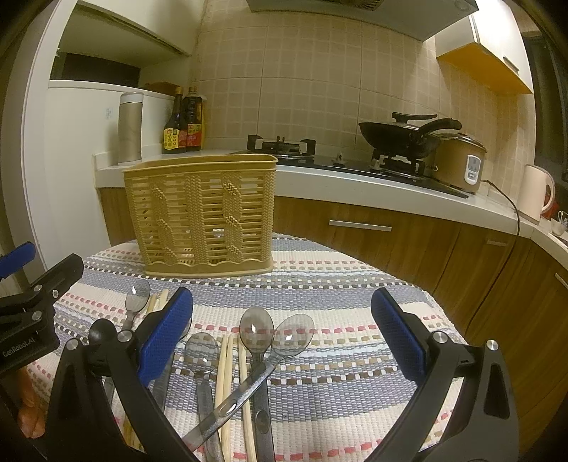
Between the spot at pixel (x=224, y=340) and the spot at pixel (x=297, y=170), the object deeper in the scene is the spot at pixel (x=297, y=170).
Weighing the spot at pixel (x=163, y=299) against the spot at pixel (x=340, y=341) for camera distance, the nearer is the spot at pixel (x=340, y=341).
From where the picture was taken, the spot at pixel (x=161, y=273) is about 10 inches away.
